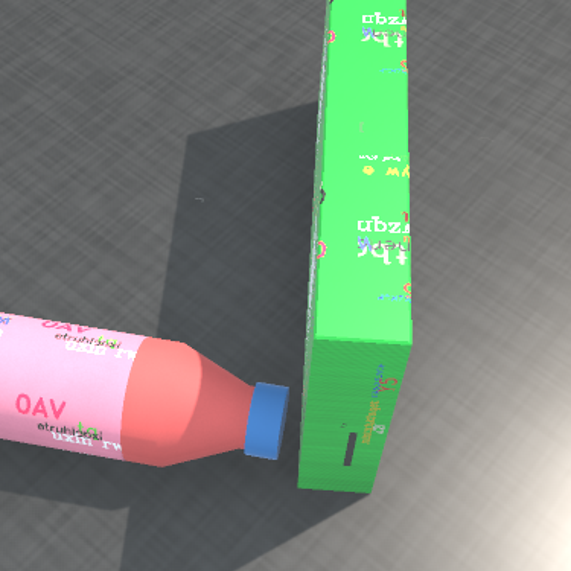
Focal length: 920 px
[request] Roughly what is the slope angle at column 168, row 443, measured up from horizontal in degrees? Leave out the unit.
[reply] 70
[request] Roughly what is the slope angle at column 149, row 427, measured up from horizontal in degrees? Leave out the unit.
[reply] 51
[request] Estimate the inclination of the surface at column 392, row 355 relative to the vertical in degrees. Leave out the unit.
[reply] 0
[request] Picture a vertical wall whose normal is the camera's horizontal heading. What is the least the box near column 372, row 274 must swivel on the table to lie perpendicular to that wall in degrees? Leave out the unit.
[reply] 1
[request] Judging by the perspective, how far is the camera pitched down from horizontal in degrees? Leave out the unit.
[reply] 53
